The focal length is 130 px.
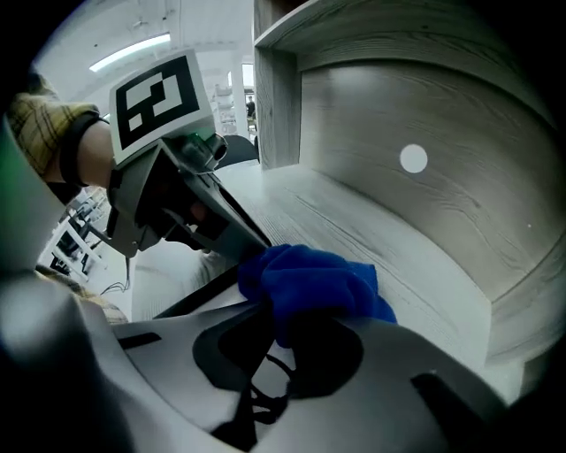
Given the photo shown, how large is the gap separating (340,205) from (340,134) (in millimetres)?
178

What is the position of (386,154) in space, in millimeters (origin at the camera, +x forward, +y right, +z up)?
(195, 197, 141)

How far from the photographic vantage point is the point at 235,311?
72 mm

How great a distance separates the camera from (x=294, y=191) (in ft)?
0.908

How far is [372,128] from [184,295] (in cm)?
39.7

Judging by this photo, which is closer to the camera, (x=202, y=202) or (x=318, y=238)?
(x=202, y=202)

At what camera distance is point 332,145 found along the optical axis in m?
0.290

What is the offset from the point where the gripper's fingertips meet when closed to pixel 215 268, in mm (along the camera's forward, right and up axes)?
(41, -74, 6)

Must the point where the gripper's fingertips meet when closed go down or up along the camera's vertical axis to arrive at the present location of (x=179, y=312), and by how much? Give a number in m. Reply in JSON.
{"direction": "down", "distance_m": 0.040}

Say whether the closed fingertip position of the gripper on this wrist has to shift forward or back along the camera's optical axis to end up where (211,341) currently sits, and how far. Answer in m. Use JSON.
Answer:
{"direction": "back", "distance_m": 0.063}

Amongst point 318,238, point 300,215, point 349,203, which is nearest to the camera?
point 318,238

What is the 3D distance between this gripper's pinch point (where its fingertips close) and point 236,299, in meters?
0.042

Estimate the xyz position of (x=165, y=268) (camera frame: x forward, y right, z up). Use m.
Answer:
(0.143, -0.159, -0.054)

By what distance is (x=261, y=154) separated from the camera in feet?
1.109

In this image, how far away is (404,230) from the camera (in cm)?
19.0

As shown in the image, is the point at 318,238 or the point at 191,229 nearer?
the point at 191,229

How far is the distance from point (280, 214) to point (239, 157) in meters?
0.790

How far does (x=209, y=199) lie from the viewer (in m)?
0.077

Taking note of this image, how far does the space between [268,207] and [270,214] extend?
0.071 feet

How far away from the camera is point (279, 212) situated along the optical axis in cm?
22.4

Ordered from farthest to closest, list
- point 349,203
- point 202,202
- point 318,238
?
point 349,203, point 318,238, point 202,202

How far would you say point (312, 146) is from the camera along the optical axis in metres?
0.342

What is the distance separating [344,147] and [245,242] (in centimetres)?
30.9

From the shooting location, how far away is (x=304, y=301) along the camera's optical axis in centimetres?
8.0

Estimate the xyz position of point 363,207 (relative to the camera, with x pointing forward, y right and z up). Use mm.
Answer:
(237, 157, 42)

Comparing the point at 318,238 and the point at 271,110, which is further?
the point at 271,110

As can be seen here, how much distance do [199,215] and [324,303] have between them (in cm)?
10.2
